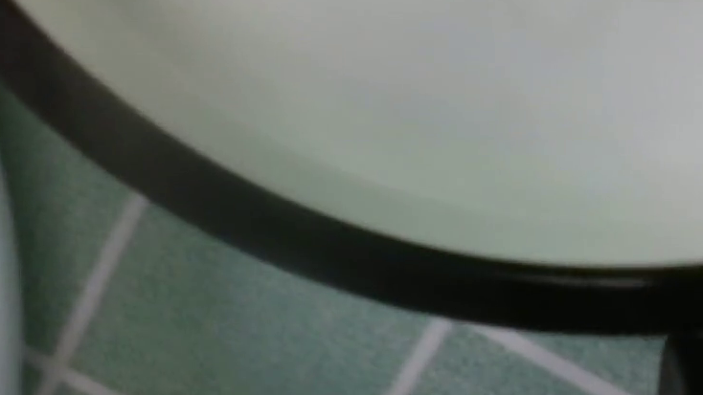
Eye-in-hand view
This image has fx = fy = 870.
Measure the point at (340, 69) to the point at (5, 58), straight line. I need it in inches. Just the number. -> 1.4
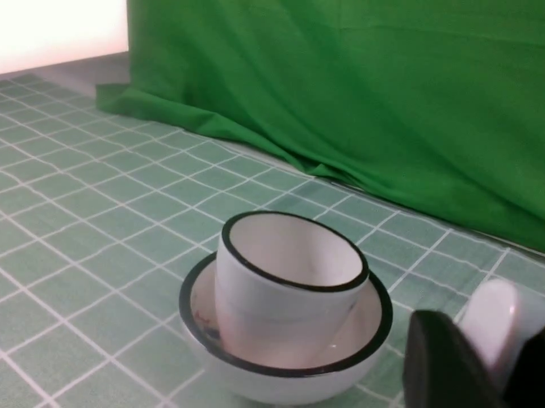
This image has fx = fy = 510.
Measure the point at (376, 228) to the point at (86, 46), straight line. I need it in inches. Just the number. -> 31.6
